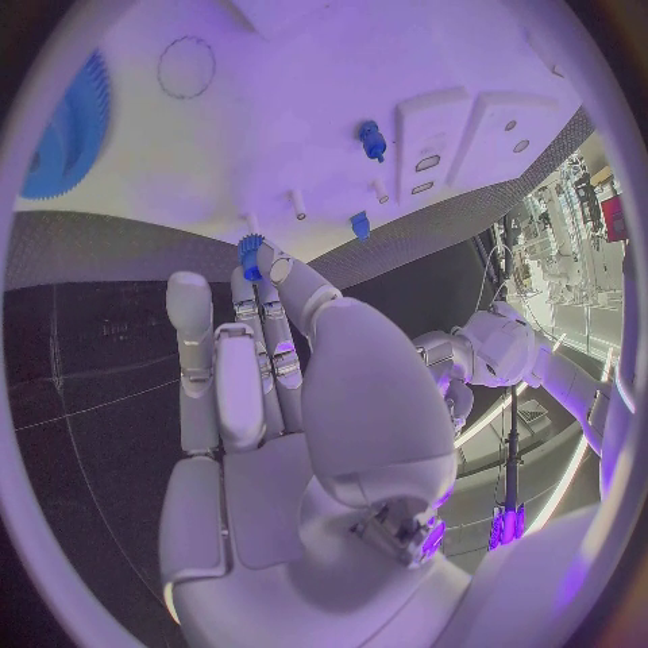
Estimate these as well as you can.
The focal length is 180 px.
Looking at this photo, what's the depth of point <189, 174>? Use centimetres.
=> about 7.7 centimeters
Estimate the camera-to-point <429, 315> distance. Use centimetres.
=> about 62.5 centimeters
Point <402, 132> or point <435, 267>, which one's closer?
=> point <402, 132>
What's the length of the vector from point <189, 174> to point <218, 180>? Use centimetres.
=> about 1.9 centimeters
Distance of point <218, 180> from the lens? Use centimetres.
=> about 9.1 centimeters
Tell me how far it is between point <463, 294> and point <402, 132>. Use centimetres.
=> about 70.4 centimeters
